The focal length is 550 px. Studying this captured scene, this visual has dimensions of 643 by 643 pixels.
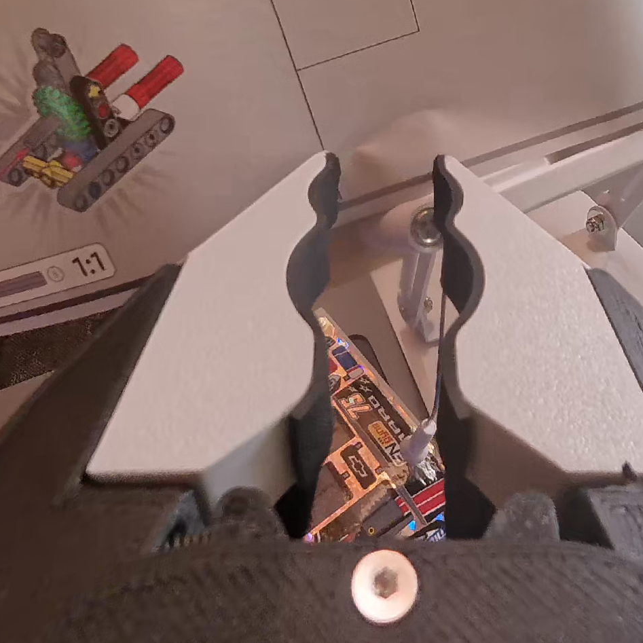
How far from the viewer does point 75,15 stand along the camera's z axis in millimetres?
128

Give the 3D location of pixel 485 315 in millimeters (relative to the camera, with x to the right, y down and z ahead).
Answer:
(26, -2, 84)

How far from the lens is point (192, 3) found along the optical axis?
0.126m

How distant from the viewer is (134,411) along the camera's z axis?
7.7cm

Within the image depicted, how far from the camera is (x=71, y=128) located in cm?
14.0

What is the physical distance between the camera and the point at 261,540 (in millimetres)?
61

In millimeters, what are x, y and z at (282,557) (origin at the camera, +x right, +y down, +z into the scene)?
(-3, 21, 58)

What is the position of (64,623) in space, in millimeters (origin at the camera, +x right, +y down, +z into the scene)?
(-22, 25, 57)

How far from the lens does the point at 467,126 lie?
140mm

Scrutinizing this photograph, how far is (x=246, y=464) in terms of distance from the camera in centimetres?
7.2

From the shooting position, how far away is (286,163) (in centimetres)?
14.2

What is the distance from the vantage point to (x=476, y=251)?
0.096 m
